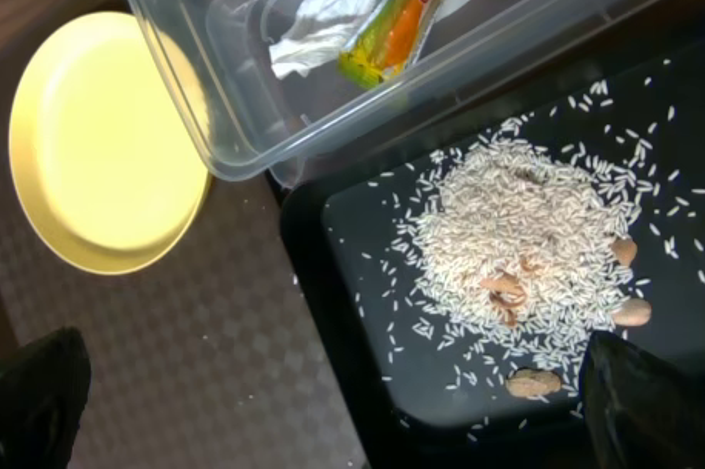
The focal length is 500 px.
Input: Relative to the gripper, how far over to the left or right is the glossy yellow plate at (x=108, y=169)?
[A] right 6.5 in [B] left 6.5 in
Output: B
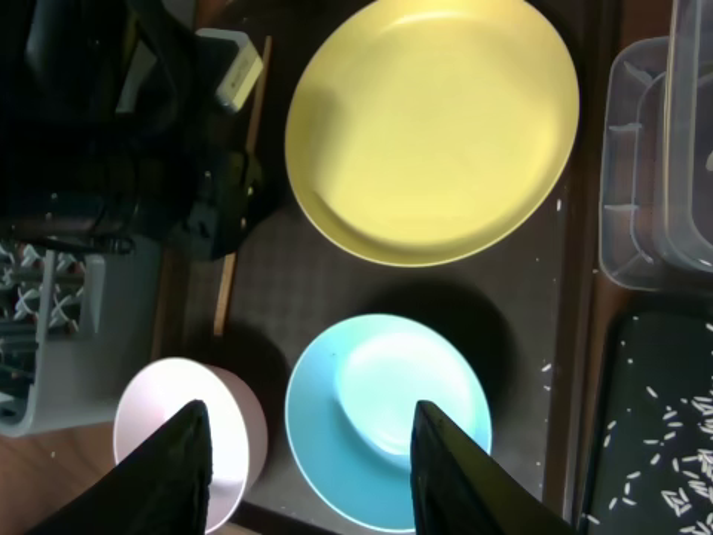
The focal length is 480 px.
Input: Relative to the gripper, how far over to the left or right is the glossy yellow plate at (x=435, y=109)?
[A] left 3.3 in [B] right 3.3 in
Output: B
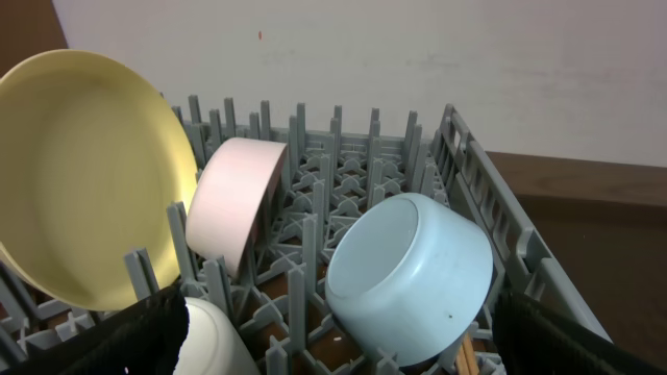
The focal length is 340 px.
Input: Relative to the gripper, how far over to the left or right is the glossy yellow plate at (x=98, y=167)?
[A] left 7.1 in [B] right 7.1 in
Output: A
